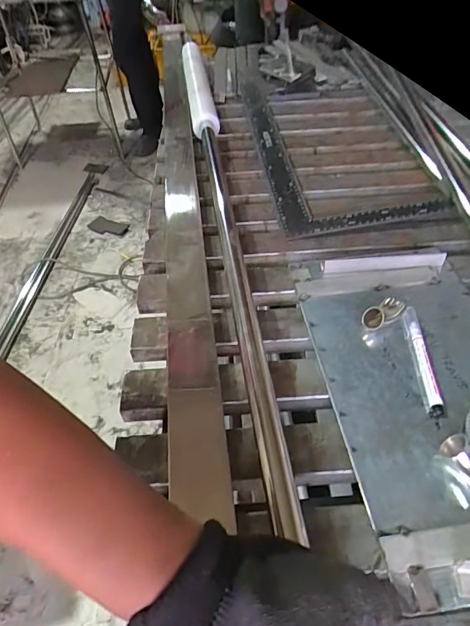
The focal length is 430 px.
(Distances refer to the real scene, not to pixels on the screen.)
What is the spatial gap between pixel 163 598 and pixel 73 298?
169.0 centimetres

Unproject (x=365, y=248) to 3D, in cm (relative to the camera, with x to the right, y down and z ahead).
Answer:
(17.2, -8.6, 57.1)

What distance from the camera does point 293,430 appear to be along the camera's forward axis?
396mm

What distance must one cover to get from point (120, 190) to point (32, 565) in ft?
5.82

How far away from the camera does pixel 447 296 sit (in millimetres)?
495

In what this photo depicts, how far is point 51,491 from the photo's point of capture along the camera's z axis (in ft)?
0.82

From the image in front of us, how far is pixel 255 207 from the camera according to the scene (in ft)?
2.08

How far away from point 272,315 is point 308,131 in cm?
44.4

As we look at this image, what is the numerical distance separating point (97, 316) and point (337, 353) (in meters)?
1.41

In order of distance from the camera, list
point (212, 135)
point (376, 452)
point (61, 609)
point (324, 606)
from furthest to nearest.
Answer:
point (61, 609), point (212, 135), point (376, 452), point (324, 606)

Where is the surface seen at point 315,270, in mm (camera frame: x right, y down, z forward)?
(98, -51, 528)

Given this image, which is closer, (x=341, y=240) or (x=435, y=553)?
(x=435, y=553)

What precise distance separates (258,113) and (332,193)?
0.879 ft

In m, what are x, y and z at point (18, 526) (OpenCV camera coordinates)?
(-0.123, 0.122, 0.247)

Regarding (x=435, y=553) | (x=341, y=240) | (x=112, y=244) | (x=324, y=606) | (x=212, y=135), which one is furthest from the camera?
(x=112, y=244)

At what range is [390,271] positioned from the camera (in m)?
0.52

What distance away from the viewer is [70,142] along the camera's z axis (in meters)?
2.63

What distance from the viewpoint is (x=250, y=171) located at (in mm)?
695

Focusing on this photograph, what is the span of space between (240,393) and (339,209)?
1.094ft

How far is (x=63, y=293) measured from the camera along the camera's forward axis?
1825 mm

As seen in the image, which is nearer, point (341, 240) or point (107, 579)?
point (107, 579)

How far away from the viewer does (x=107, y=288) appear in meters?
1.80

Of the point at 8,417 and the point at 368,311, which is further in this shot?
the point at 368,311
